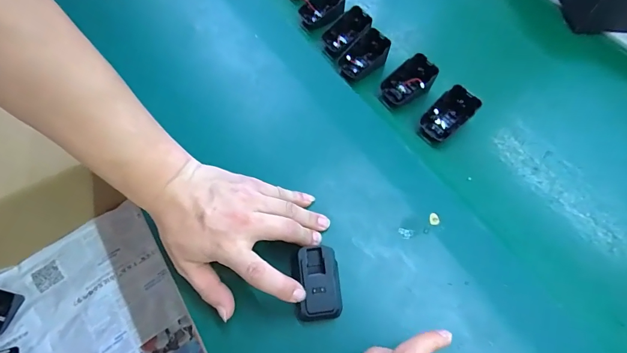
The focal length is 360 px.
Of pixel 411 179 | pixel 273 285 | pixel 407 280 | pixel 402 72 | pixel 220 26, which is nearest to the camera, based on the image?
pixel 273 285

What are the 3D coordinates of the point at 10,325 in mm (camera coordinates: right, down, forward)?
(-480, 237, 576)

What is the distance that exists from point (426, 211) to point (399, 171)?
55 millimetres

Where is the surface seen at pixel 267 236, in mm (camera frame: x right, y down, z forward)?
(-42, 54, 331)

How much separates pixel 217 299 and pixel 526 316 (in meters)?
0.292

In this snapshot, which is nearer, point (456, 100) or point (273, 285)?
point (273, 285)

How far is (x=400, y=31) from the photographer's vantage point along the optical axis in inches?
42.28

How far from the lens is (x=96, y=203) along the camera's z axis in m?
0.619

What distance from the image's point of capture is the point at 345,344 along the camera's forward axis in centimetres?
32.8

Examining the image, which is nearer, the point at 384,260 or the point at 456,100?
the point at 384,260

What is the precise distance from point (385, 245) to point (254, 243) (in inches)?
5.36

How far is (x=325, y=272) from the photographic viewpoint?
33.0 centimetres

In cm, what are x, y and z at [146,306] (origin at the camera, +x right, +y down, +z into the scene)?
(-27.0, 21.1, 59.0)

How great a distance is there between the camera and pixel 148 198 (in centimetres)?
32.0

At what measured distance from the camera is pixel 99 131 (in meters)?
0.289

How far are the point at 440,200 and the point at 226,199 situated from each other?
232 millimetres

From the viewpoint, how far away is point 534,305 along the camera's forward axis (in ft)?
1.161

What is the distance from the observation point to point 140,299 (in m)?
0.595

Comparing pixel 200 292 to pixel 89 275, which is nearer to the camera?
pixel 200 292

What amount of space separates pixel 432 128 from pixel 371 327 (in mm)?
251

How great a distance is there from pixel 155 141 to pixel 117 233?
401mm

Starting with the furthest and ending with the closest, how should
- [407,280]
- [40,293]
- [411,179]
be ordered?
[40,293] → [411,179] → [407,280]

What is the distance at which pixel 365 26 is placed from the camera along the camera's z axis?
500mm
